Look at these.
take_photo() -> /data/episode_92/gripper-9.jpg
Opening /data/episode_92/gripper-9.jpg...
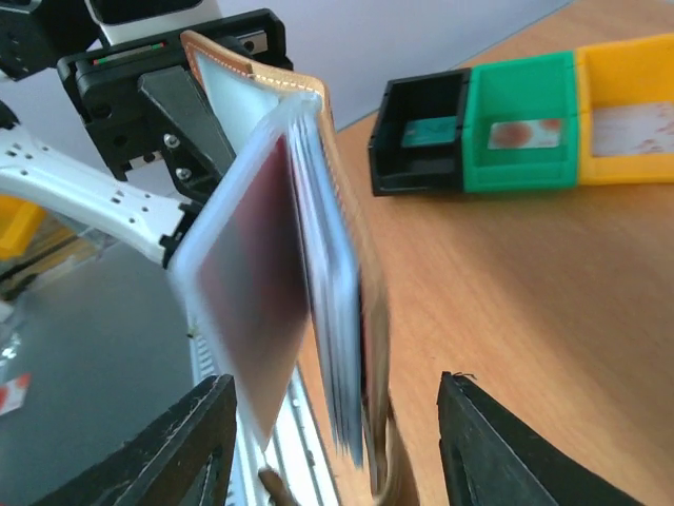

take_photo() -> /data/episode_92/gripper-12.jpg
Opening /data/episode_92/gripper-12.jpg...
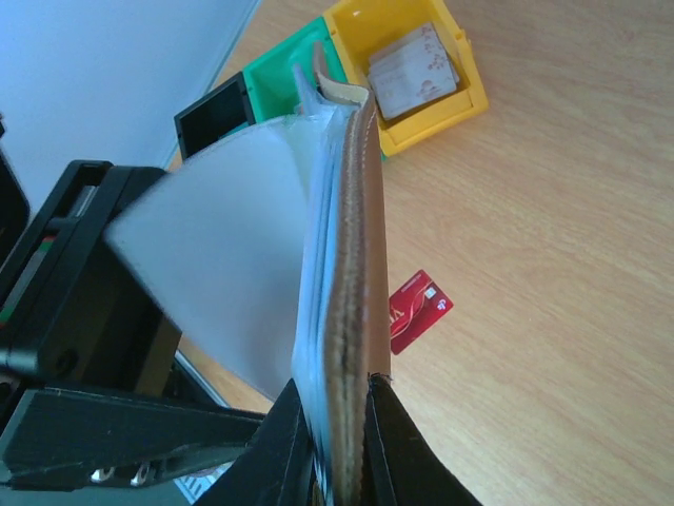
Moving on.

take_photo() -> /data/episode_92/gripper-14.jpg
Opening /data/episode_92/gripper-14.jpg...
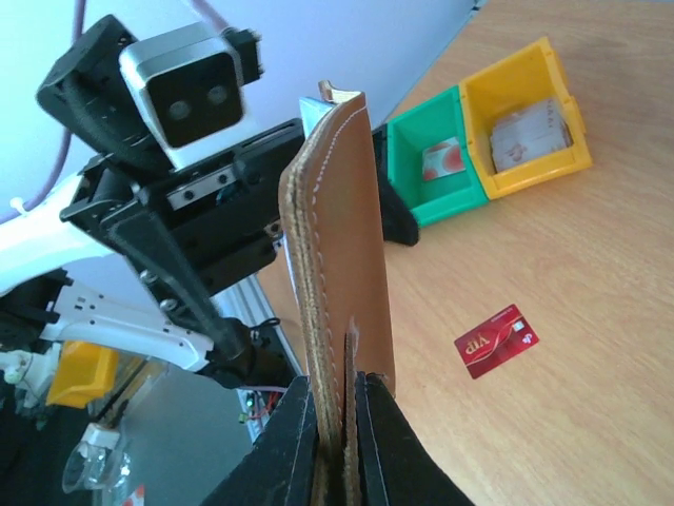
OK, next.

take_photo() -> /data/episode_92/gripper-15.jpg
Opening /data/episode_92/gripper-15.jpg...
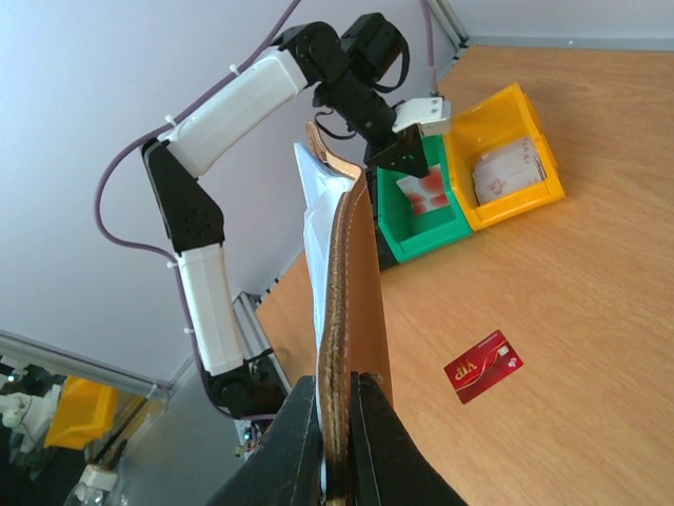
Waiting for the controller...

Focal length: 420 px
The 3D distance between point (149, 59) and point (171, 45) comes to 4.2 centimetres.
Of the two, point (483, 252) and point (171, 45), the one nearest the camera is point (483, 252).
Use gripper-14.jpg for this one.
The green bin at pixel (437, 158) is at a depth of 65.2 centimetres.
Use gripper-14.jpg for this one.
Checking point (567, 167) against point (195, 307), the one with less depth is point (195, 307).
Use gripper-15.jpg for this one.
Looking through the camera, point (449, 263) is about 59.8 centimetres away.
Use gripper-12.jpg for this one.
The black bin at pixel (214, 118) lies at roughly 57.3 centimetres from the camera.
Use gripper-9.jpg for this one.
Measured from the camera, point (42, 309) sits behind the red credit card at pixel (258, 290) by 62.2 centimetres.
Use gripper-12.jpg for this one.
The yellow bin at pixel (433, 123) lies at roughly 44.0 centimetres from the camera.
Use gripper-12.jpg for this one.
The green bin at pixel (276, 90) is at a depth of 54.8 centimetres.
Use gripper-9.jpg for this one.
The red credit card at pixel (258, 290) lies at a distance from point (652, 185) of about 51.2 centimetres.
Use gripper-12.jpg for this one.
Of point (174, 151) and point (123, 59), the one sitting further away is point (174, 151).
